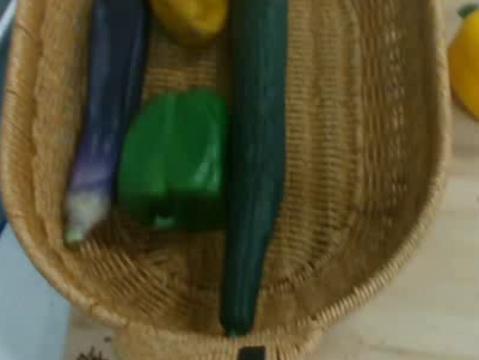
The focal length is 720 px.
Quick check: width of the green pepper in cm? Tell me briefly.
Around 6.3 cm, I'd say.

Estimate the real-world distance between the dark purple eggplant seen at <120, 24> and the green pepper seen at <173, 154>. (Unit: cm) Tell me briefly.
Roughly 11.4 cm in a straight line.

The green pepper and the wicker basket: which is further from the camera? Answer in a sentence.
I'd go with the wicker basket.

